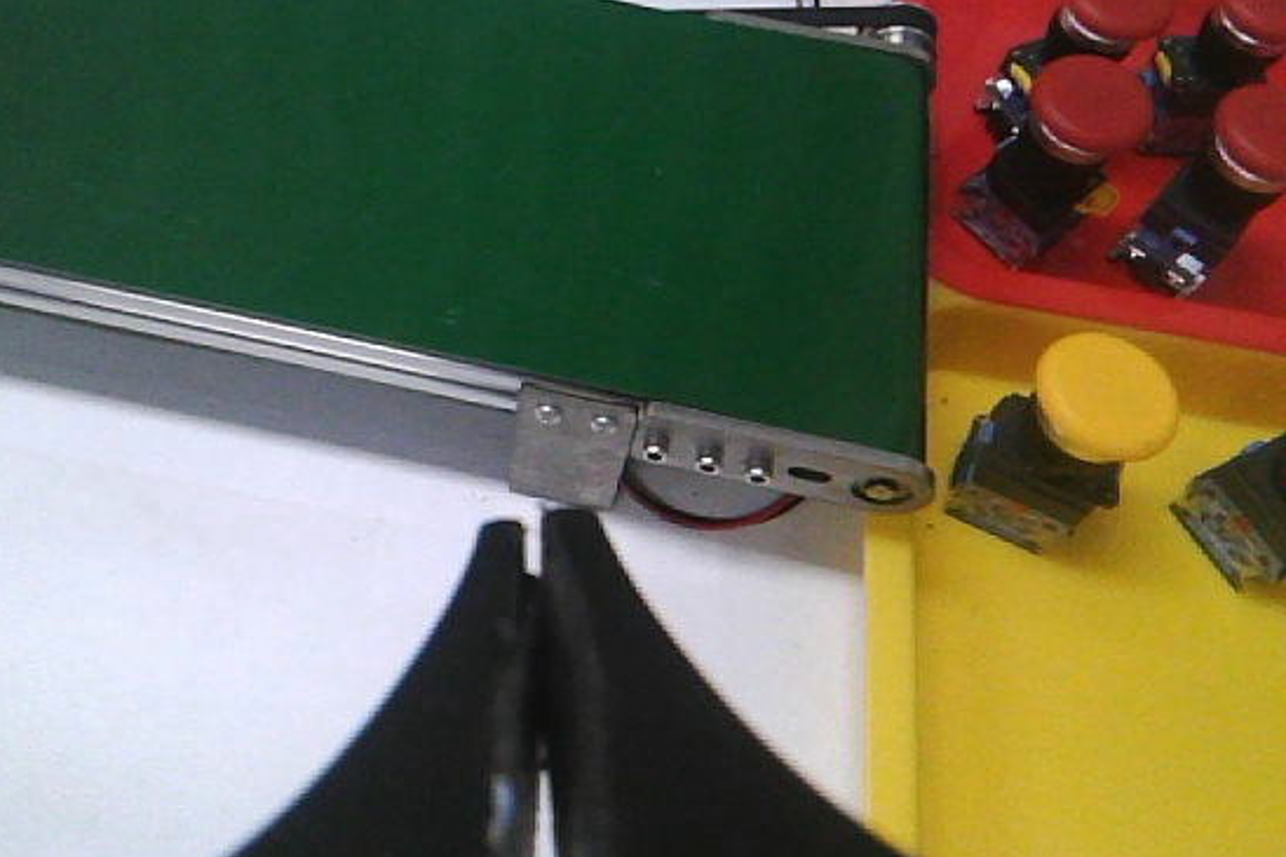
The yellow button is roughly 36 mm across.
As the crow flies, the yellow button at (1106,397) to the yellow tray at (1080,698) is 97 mm.
